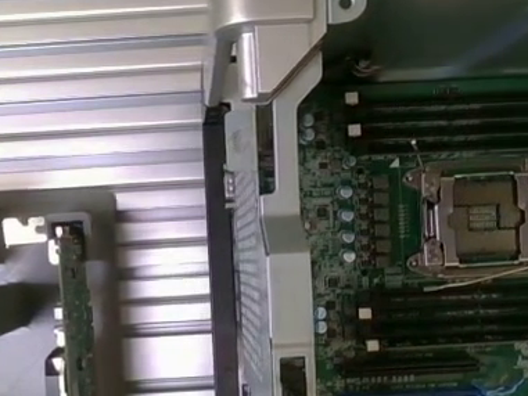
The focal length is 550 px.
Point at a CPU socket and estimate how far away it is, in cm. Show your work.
Position in the image: (482, 209)
Edge pixels: (479, 162), (484, 275)
Span in pixels = √((484 − 479)² + (275 − 162)²) = 113 px
Physical span ≈ 7.4 cm
Depth = focal length × physical span ÷ span in pixels = 550 × 7.4 ÷ 113 = 36.0 cm
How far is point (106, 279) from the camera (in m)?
0.38
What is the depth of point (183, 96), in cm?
37.6
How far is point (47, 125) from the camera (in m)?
0.38
